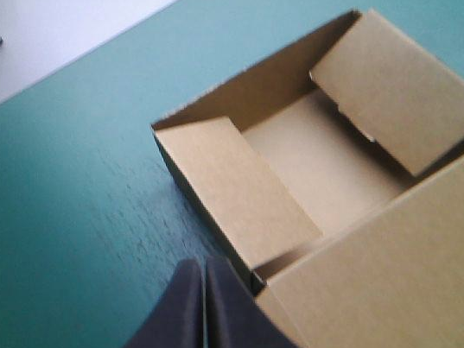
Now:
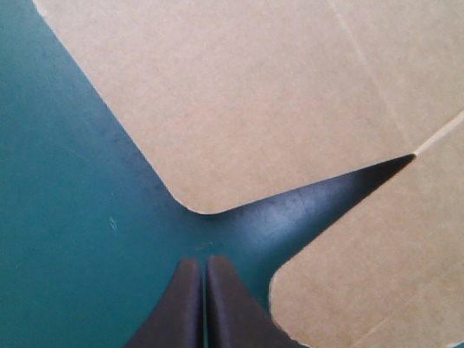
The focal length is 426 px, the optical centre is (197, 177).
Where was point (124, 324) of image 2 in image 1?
out of view
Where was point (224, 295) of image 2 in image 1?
on the gripper
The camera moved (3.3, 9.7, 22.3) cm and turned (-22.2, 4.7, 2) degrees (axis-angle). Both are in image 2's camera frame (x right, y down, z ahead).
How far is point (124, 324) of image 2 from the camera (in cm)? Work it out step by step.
In image 1: out of view, so can't triangulate
Estimated depth ≈ 22.6 cm
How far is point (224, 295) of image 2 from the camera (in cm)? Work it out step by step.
In image 1: it moves with the camera, so can't triangulate
Estimated depth ≈ 9.3 cm
